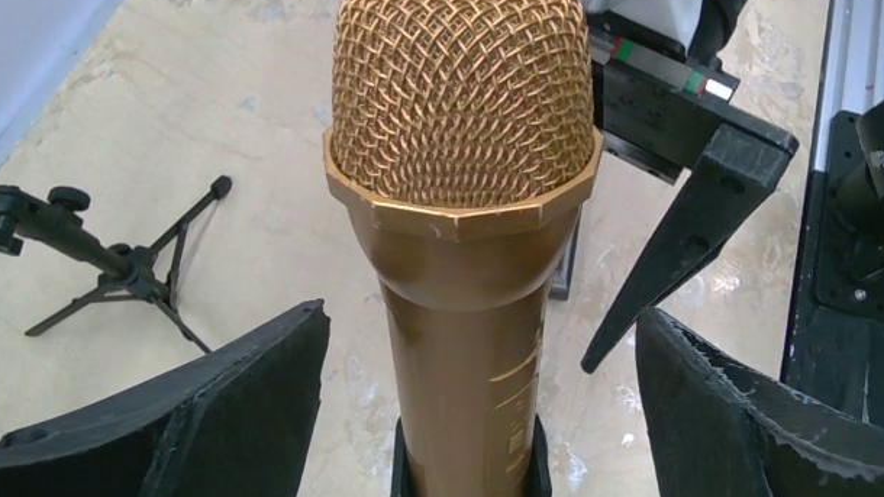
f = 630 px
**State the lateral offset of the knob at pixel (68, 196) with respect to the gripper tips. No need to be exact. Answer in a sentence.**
The lateral offset of the knob at pixel (68, 196) from the gripper fingertips is 0.27 m left.

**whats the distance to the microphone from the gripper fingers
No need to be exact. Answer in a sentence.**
From the fingertips, the distance to the microphone comes to 0.07 m.

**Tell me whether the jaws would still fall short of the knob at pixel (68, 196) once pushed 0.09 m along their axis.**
Yes.

